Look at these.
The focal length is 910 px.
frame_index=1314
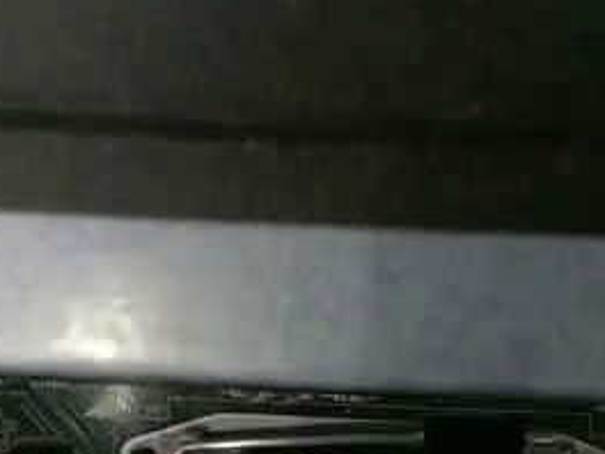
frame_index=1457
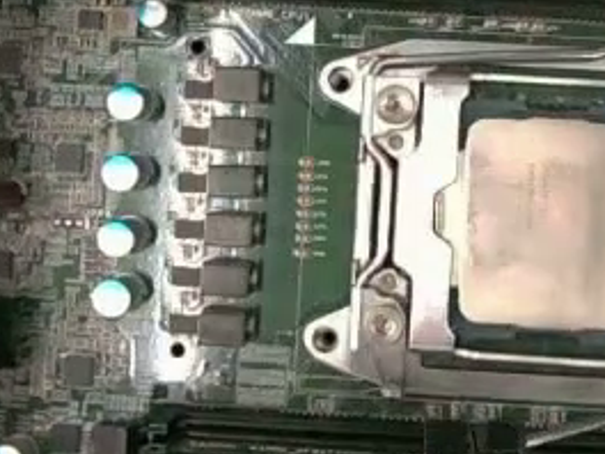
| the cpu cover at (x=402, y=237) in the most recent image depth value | 8 inches |
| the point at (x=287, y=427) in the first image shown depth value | 7 inches |
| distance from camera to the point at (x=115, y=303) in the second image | 8 inches |
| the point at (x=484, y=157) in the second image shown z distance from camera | 7 inches |
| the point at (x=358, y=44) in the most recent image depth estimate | 8 inches |
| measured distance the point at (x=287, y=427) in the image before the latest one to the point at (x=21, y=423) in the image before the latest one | 2 inches |
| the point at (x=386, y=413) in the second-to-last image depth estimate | 7 inches |
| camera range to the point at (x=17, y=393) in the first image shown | 8 inches |
